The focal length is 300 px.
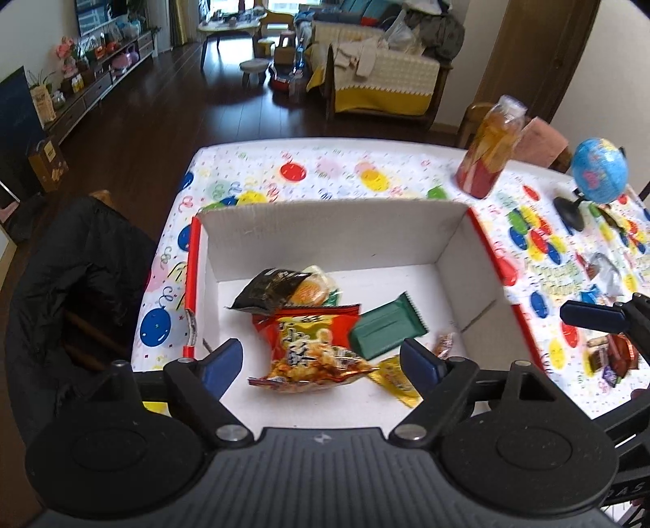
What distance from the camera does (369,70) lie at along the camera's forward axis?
1.55m

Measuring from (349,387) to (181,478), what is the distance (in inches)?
10.18

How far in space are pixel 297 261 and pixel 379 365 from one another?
0.14m

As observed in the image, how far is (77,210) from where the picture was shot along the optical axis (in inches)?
13.95

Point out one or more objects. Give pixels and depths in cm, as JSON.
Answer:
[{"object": "black packet", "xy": [269, 291], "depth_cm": 27.4}, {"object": "yellow triangular pack", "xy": [396, 380], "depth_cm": 27.8}, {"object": "black jacket", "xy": [72, 276], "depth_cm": 32.4}, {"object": "balloon-print tablecloth", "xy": [345, 171], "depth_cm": 47.2}, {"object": "green wafer pack", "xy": [386, 327], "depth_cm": 31.3}, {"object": "red-and-orange snack bag", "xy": [312, 349], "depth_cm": 22.9}]

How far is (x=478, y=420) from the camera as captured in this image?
5.5 centimetres

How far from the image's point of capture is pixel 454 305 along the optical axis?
1.111ft

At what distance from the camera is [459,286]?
1.075ft

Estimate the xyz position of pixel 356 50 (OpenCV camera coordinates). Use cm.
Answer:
(20.9, -130.7, 145.6)

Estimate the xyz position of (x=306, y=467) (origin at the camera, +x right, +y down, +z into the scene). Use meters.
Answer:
(-0.003, 0.036, 0.047)

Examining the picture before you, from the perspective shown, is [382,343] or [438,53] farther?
[438,53]

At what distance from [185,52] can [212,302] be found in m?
4.25

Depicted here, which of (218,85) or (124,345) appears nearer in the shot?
(124,345)

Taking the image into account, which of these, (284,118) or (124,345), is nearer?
(124,345)

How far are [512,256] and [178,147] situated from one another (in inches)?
74.87

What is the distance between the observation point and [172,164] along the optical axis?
1.56 m

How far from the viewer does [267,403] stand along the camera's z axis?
0.27 meters

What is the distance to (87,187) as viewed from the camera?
4.630 feet
